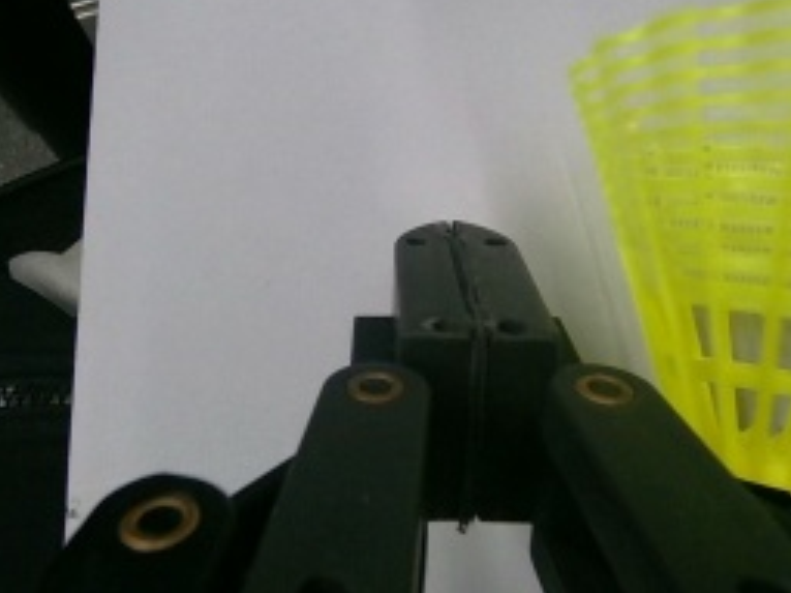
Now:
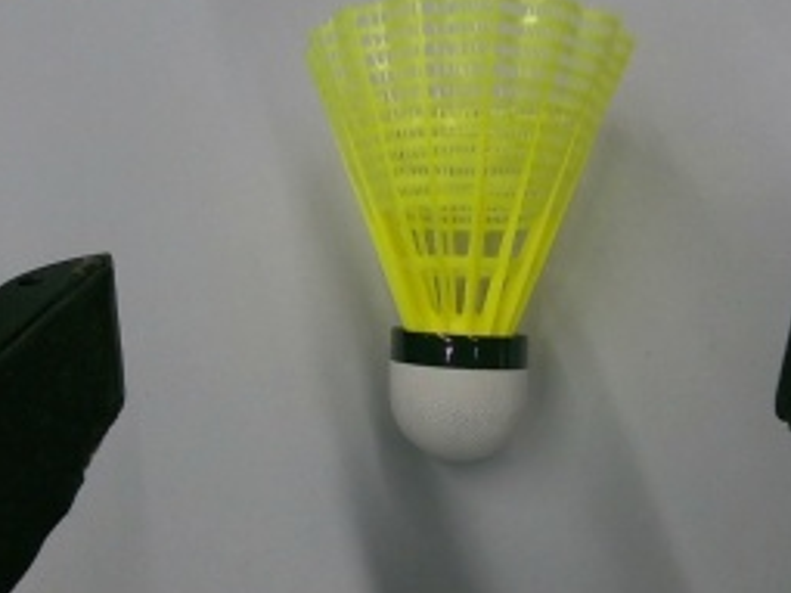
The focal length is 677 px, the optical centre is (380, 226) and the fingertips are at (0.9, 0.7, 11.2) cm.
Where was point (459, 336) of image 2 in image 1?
[774, 488]
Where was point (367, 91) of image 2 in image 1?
[686, 133]
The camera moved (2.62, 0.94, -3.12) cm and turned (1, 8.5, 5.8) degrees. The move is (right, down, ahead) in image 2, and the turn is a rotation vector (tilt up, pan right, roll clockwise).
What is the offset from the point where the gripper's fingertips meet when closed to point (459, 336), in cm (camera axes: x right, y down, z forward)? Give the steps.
Same point in image 1: (774, 488)
Lens distortion: small
Without the rotation = (774, 488) rotated by (-1, -8.5, -5.8) degrees = (674, 448)
Disparity in x = 674 − 459 = 215 px
Pixels from centre = 674 − 380 = 294 px
Depth = (focal length × move right − pixels from centre × move ahead) ÷ disparity = (677 × 2.62 − 294 × (-3.12)) ÷ 215 = (1773.74 − (-917.28)) ÷ 215 = 2691.02 ÷ 215 = 12.5 cm
Right of the camera = (x − centre x) × depth ÷ focal length = (459 − 380) × 12.5 ÷ 677 = 1.5 cm
Down from the camera = (y − centre y) × depth ÷ focal length = (336 − 226) × 12.5 ÷ 677 = 2.0 cm
From the fingertips = (right, down, depth) − fingertips = (1.5, 2.0, 12.5) − (0.9, 0.7, 11.2) = (0.6, 1.3, 1.3) cm
Is that point where the fingertips would close? maybe
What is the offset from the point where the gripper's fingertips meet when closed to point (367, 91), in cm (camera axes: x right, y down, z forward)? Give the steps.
Same point in image 1: (686, 133)
Lens distortion: small
Without the rotation = (686, 133) rotated by (-1, -8.5, -5.8) degrees = (562, 126)
Disparity in x = 562 − 367 = 195 px
Pixels from centre = 562 − 380 = 182 px
Depth = (focal length × move right − pixels from centre × move ahead) ÷ disparity = (677 × 2.62 − 182 × (-3.12)) ÷ 195 = (1773.74 − (-567.84)) ÷ 195 = 2341.58 ÷ 195 = 12.0 cm
Right of the camera = (x − centre x) × depth ÷ focal length = (367 − 380) × 12.0 ÷ 677 = -0.2 cm
Down from the camera = (y − centre y) × depth ÷ focal length = (91 − 226) × 12.0 ÷ 677 = -2.4 cm
From the fingertips = (right, down, depth) − fingertips = (-0.2, -2.4, 12.0) − (0.9, 0.7, 11.2) = (-1.1, -3.1, 0.8) cm
Is that point where the fingertips would close? no
